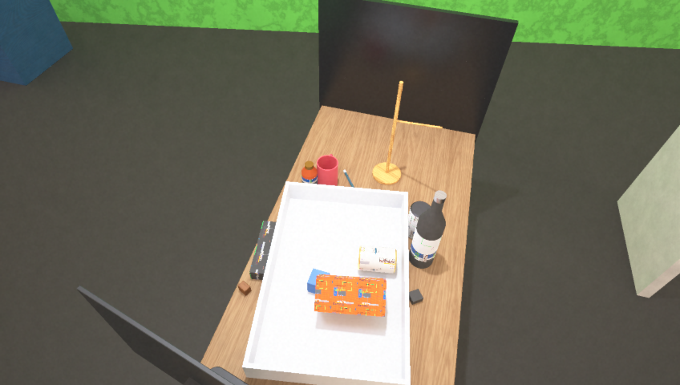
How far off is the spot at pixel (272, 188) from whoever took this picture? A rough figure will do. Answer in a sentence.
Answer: Measured from the camera, the spot at pixel (272, 188) is 2.4 m away.
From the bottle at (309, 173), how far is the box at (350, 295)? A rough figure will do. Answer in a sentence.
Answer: In the real scene, the bottle at (309, 173) and the box at (350, 295) are separated by 0.5 m, point to point.
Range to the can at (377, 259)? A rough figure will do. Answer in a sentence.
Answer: Along the camera's viewing axis, the can at (377, 259) is 1.2 m out.
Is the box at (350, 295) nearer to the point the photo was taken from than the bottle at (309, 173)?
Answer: yes
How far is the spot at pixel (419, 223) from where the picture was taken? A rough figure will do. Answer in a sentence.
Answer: The distance between the lens and the spot at pixel (419, 223) is 1.2 m.
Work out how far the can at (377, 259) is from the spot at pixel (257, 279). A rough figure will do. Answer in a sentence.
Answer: A string stretched from the can at (377, 259) to the spot at pixel (257, 279) would measure 0.4 m.
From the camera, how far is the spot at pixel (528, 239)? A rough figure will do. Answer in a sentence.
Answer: The estimated depth of the spot at pixel (528, 239) from the camera is 2.2 m.
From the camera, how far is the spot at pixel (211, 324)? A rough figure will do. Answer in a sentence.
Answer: Relative to the camera, the spot at pixel (211, 324) sits at a depth of 1.9 m.
